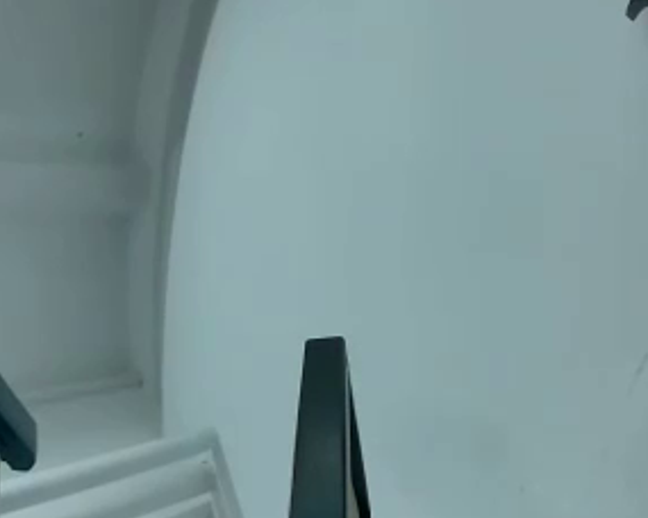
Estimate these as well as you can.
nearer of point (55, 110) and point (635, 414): point (635, 414)
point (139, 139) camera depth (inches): 76.2
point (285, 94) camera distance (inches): 37.7
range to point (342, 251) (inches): 30.9
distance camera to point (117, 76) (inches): 72.2
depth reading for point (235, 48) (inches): 45.6
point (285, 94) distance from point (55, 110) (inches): 60.9
